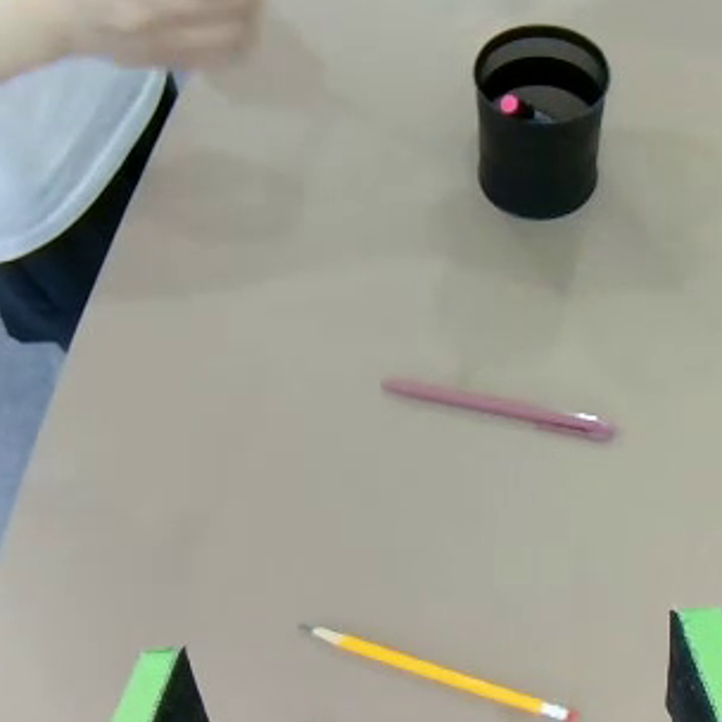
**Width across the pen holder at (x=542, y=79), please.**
around 7.1 cm

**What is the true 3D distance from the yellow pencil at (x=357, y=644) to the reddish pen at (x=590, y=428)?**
around 18.4 cm

